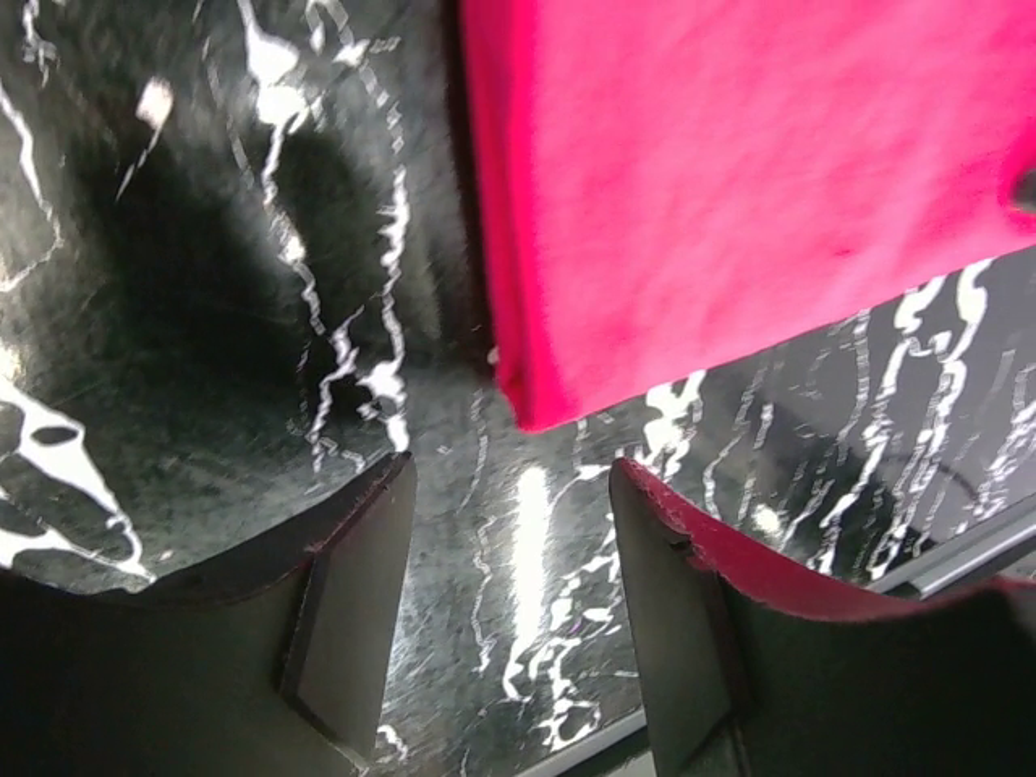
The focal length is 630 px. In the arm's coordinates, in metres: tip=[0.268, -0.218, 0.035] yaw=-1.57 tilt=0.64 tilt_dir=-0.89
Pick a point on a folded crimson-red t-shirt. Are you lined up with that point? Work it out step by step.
Folded crimson-red t-shirt: pixel (729, 178)
Where the gripper would land, going straight down: (464, 426)
Gap right in the image ≈ 0.059 m
Gap up in the image ≈ 0.063 m
Image right, in the arm's axes = (cos(yaw), sin(yaw)) = (cos(-1.57), sin(-1.57)) = (0.001, -1.000)
Image up, in the arm's axes = (-sin(yaw), cos(yaw)) = (1.000, 0.001)
Move = gap right * image right + gap up * image up = 0.059 * (0.001, -1.000) + 0.063 * (1.000, 0.001) = (0.063, -0.059) m
Target = tip + move = (0.268, -0.218) + (0.063, -0.059) = (0.331, -0.277) m
Length of the move = sqrt(0.063^2 + (-0.059)^2) = 0.086 m
Lined up (within 0.02 m)? 0.086 >= 0.02, so no
